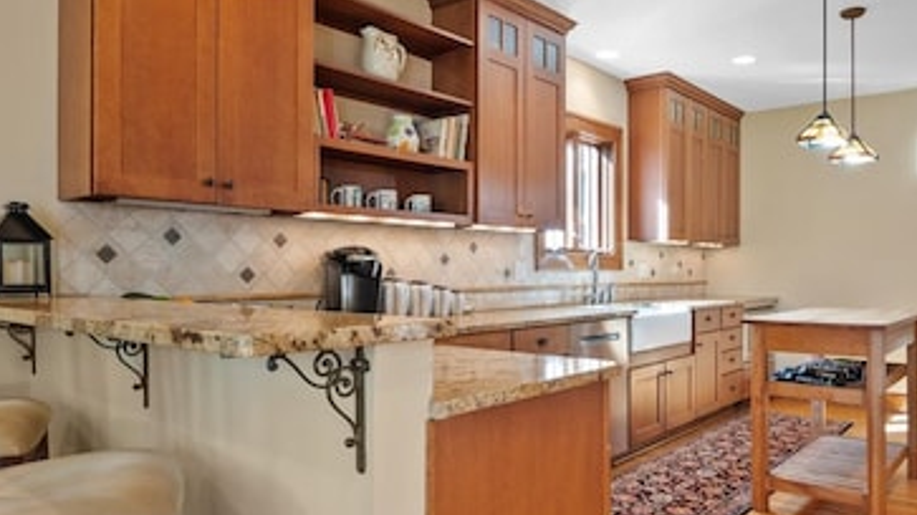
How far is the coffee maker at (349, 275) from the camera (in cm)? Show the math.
Edges: (352, 245), (352, 313)
True size ≈ 27.5 cm
Size in pixels = 313 - 245 = 68 px
Focal length ≈ 660 px
Distance = focal length · true size / size in pixels = 660 · 27.5 / 68 = 266.9 cm
